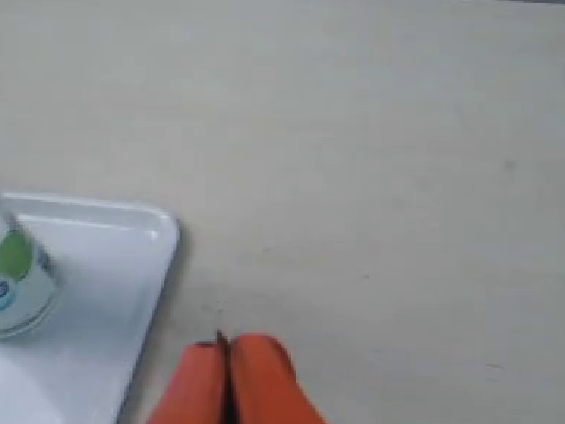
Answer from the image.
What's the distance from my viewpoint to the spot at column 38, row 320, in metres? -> 0.497 metres.
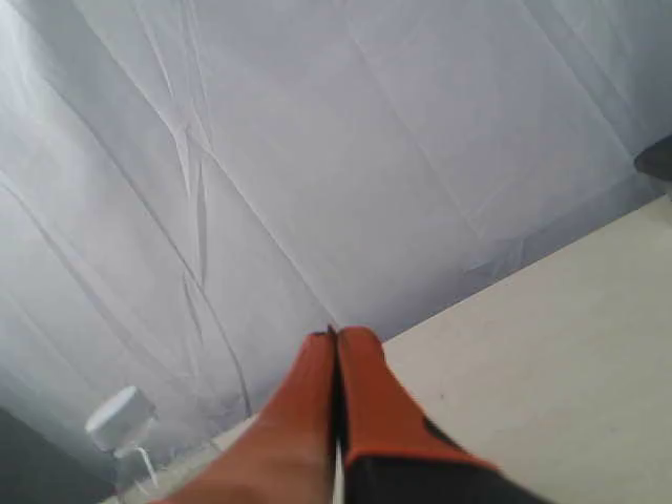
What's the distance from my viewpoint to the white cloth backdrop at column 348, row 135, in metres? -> 0.702 metres.
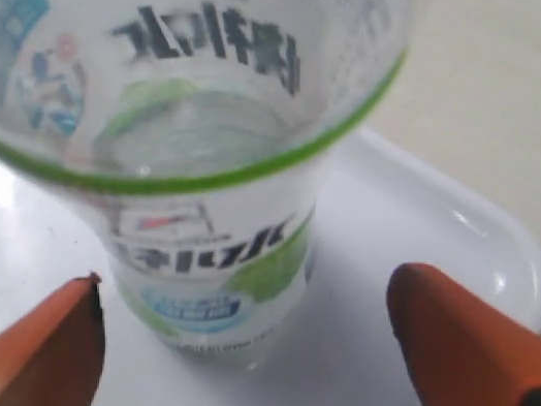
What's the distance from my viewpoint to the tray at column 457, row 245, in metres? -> 0.218 metres.
